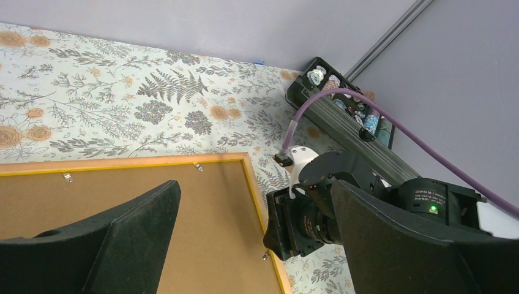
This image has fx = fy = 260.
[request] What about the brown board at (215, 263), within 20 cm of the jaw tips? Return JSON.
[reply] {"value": false}
